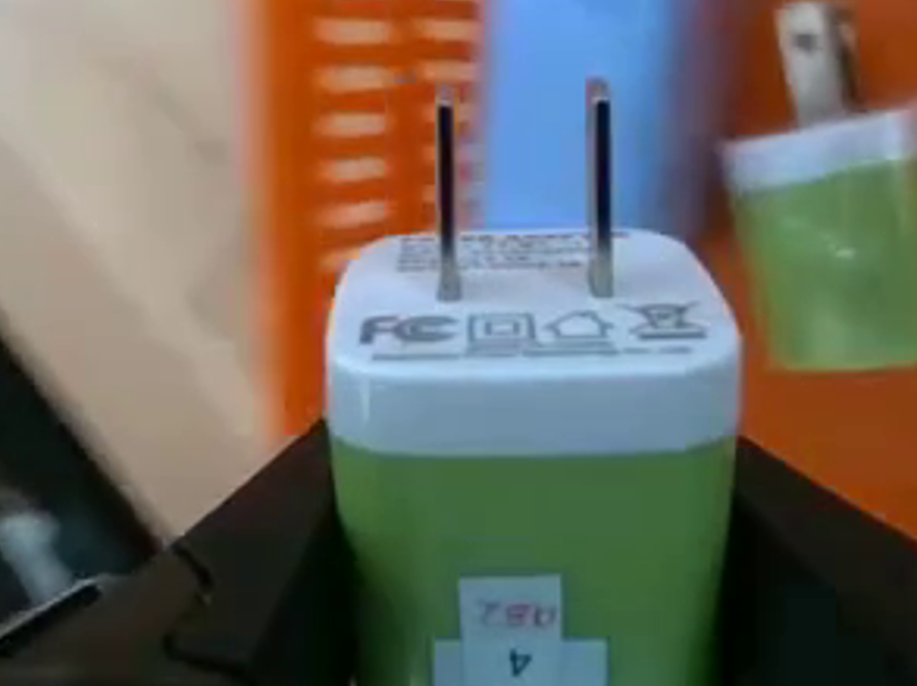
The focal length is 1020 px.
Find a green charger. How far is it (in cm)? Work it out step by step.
Pixel: (530, 346)
Endpoints: (333, 438), (736, 420)
Size in pixels = √((736 - 333)² + (438 - 420)²) = 403 px
True size ≈ 3.0 cm
Depth = focal length × true size / size in pixels = 1020 × 3.0 / 403 = 7.6 cm
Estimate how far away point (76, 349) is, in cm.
25.9
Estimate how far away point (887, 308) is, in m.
0.141
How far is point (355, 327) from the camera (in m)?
0.081
